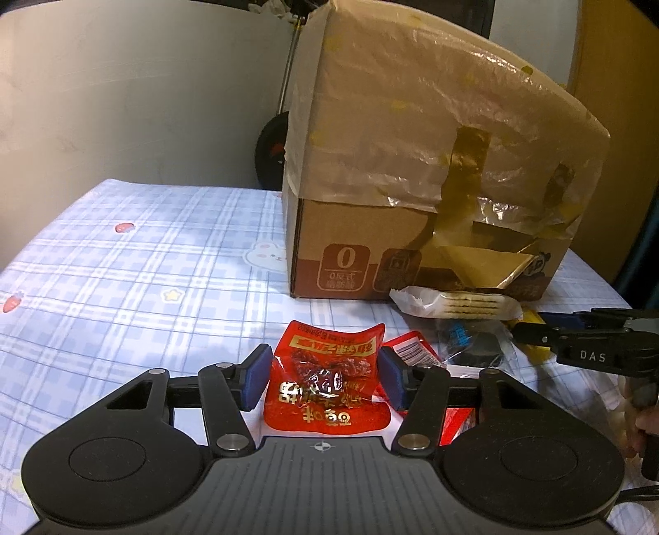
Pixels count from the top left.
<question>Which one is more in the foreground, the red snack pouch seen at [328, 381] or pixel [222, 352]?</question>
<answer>The red snack pouch seen at [328, 381]</answer>
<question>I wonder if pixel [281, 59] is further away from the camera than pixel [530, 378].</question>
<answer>Yep</answer>
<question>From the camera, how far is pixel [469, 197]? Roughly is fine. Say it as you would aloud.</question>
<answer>Two hundred millimetres</answer>
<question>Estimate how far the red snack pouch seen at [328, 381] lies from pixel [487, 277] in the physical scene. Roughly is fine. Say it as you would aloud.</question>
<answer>One hundred twenty-four millimetres</answer>
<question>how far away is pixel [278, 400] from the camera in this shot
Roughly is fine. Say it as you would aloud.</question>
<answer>One hundred thirty-eight millimetres</answer>
